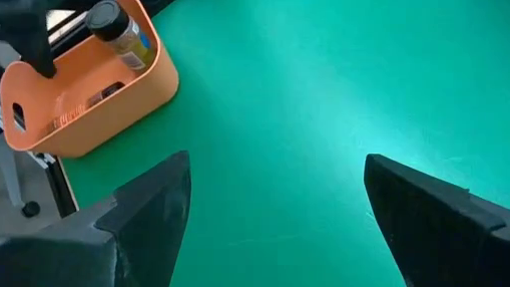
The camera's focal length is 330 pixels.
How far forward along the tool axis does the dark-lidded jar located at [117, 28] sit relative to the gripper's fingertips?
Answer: 0.265 m
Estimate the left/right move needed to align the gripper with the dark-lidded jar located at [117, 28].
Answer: left: 0.155 m
